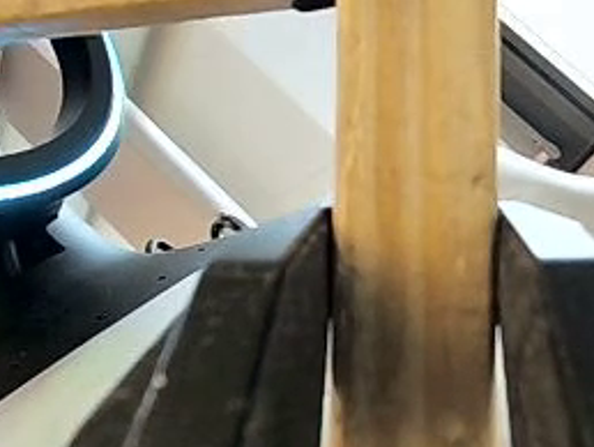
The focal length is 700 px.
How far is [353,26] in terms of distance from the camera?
0.095 metres

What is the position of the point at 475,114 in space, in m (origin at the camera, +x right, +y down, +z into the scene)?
(0.024, -0.015, 0.093)

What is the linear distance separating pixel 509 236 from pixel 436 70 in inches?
0.98

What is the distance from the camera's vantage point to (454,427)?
9.4 centimetres

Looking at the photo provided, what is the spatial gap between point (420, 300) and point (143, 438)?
4.2cm

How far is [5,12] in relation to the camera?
11.3cm

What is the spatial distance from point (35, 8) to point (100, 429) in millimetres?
71

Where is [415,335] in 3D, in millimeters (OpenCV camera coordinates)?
(16, 15, 94)

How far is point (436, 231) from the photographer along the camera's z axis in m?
0.094

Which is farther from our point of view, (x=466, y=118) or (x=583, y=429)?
(x=466, y=118)

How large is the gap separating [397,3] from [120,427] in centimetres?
6.2

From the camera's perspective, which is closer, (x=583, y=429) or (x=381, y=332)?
(x=583, y=429)

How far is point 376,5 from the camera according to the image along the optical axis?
0.308 ft

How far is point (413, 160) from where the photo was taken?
9.4 cm

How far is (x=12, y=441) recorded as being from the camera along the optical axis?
18.0 centimetres

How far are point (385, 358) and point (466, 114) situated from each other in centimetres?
3.5

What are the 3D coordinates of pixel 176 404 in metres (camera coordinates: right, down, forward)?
(-0.010, 0.016, 0.067)

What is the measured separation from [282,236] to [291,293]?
0.56 inches

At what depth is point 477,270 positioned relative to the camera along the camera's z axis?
93mm

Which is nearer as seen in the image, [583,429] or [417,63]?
[583,429]

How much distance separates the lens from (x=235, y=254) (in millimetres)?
85
